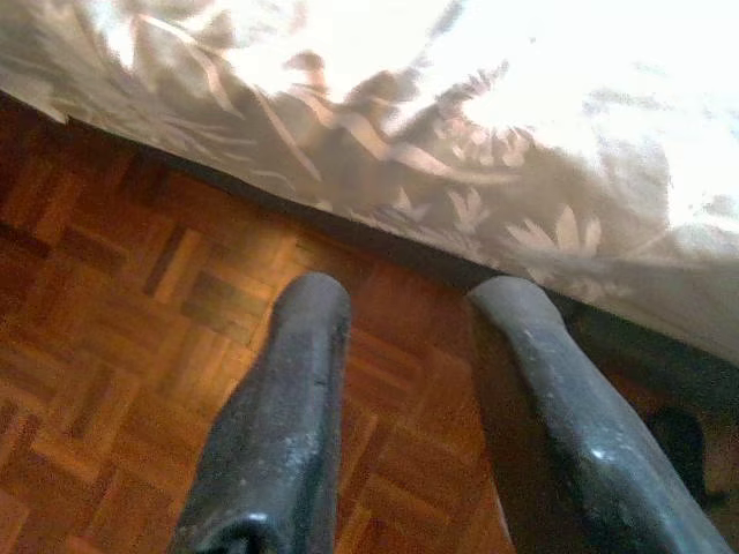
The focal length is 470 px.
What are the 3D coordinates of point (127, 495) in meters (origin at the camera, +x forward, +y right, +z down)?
(0.756, -0.389, 0.358)

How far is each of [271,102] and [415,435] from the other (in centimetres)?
53.6

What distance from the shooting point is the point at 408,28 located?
0.288m

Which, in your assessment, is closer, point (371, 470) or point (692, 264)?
point (692, 264)

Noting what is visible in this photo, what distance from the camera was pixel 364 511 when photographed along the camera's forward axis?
69.4 cm

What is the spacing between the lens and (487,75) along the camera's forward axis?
0.283 metres

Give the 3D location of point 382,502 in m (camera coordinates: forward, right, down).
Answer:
(0.693, 0.022, 0.338)

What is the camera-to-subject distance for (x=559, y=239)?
0.311 m

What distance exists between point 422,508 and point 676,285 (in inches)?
20.80

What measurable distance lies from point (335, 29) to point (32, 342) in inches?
31.91

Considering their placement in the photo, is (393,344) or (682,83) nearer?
(682,83)

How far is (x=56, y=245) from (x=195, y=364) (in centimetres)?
34.8

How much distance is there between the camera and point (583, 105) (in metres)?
0.273

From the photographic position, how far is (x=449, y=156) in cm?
30.1

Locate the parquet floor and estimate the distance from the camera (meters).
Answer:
(103,380), 0.782 meters

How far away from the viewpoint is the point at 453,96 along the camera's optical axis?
0.287 m

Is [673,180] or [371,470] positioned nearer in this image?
[673,180]

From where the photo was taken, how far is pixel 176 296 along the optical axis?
773mm
